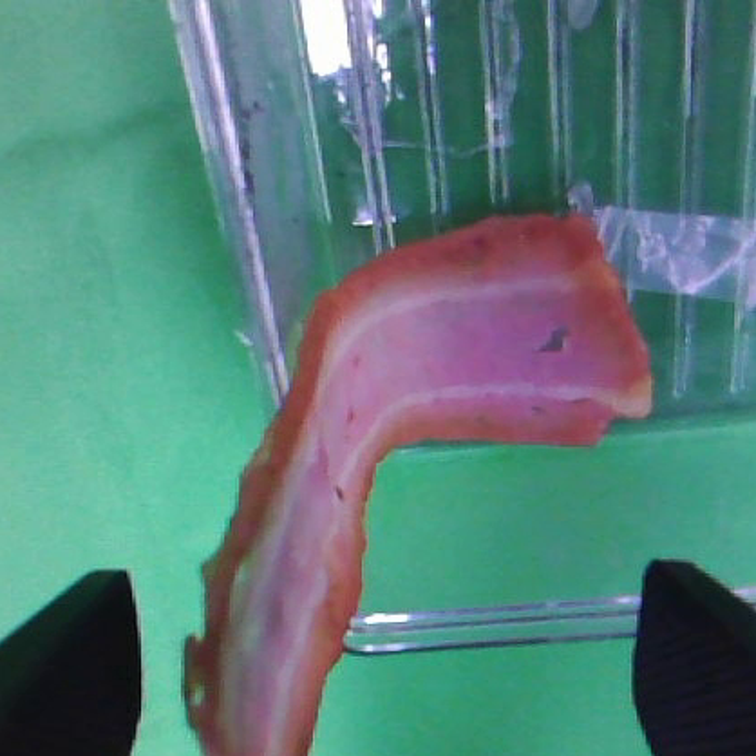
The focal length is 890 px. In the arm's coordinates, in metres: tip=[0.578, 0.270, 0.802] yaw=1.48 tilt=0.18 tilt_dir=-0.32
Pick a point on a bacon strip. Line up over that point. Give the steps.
Bacon strip: pixel (489, 330)
Going straight down, the gripper lands at: (392, 405)
Error right in the image ~ 0.018 m
Error up in the image ~ 0.014 m
Image right, in the arm's axes = (cos(yaw), sin(yaw)) = (cos(1.48), sin(1.48)) = (0.091, 0.996)
Image up, in the arm's axes = (-sin(yaw), cos(yaw)) = (-0.996, 0.091)
Move = error right * image right + error up * image up = 0.018 * (0.091, 0.996) + 0.014 * (-0.996, 0.091) = (-0.012, 0.019) m
Target = tip + move = (0.578, 0.270) + (-0.012, 0.019) = (0.566, 0.289) m
Length of the move = sqrt((-0.012)**2 + 0.019**2) = 0.022 m
Lined up before the move (within 0.02 m)? 0.022 >= 0.02, so no
